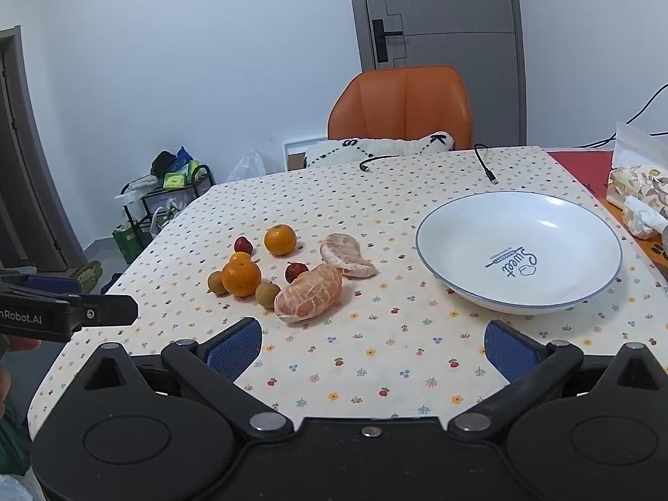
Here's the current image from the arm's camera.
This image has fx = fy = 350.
Input: I need to know whether the small orange fruit at <279, 240> is too wide for fingers that open to 6 cm. Is it?
Output: No.
Input: Must the white bowl at <518, 253> go left or right to be in the horizontal centre of the picture?
Output: Left.
Input: Going by the photo, to move the small orange fruit at <279, 240> to where the white bowl at <518, 253> is, would you go right or left?
Output: Right.
